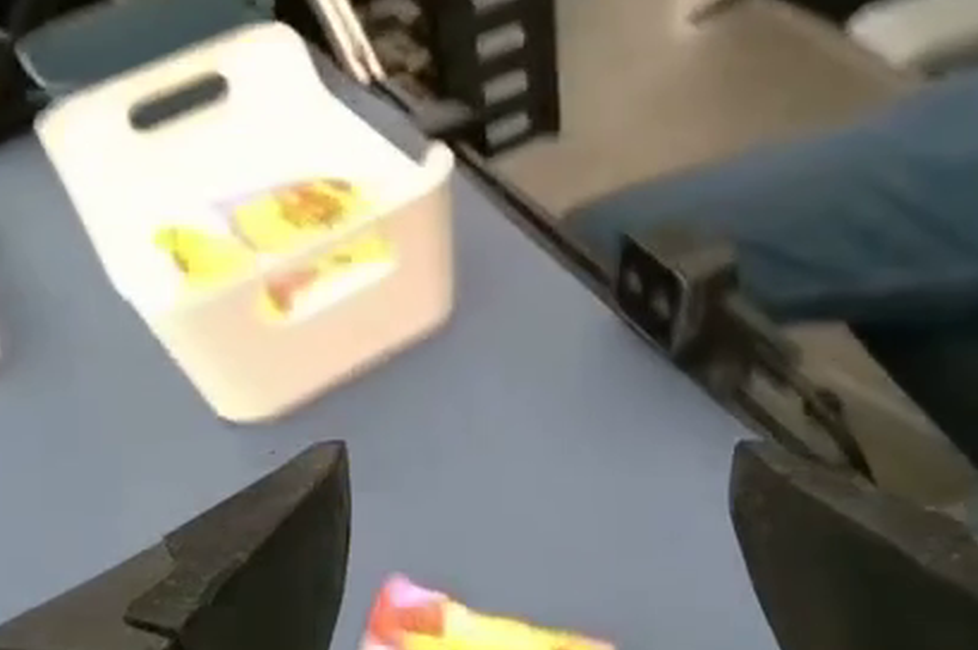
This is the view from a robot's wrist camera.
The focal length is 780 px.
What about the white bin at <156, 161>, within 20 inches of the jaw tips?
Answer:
Yes.
